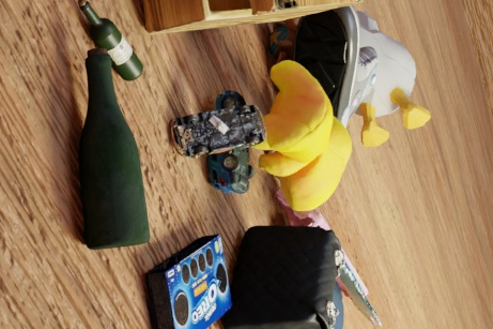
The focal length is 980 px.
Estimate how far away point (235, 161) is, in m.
1.10
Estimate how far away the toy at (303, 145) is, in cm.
116.6
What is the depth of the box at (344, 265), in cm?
132.5
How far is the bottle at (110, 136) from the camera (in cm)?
85.3
